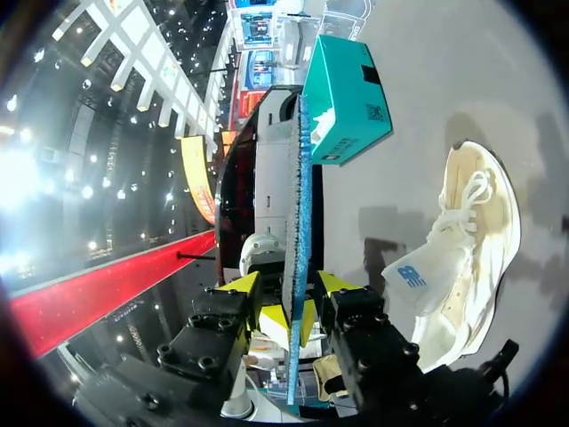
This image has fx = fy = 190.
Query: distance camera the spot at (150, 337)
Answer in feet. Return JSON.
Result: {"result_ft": 12.0}
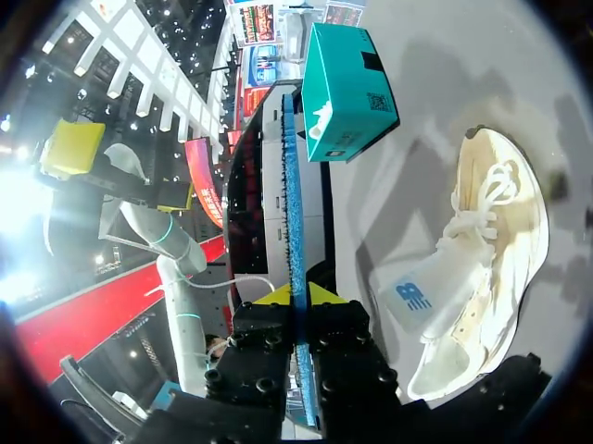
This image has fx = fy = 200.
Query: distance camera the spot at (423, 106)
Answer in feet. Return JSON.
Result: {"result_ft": 0.8}
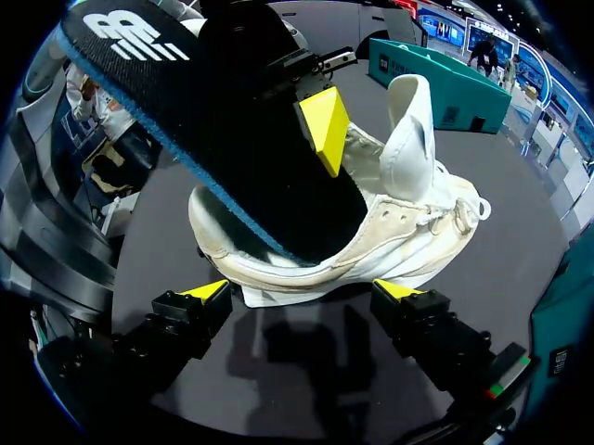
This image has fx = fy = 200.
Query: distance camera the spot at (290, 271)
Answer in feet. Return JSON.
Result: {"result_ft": 0.4}
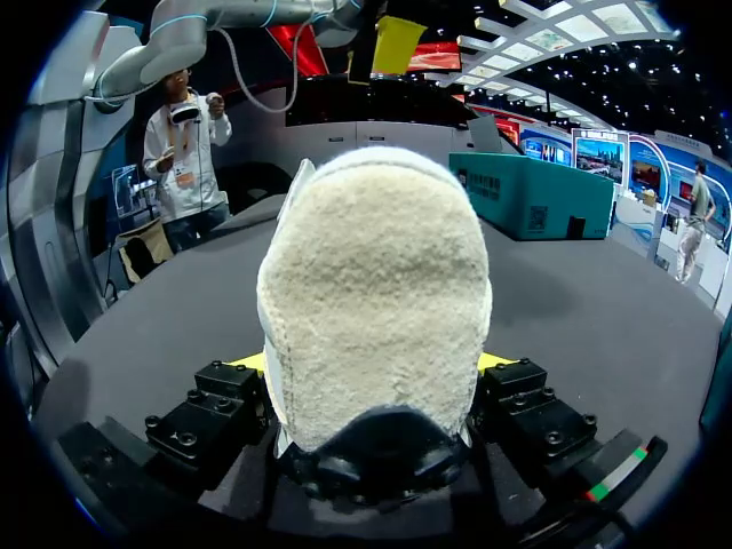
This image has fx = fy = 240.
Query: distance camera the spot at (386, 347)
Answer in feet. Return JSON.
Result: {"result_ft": 0.2}
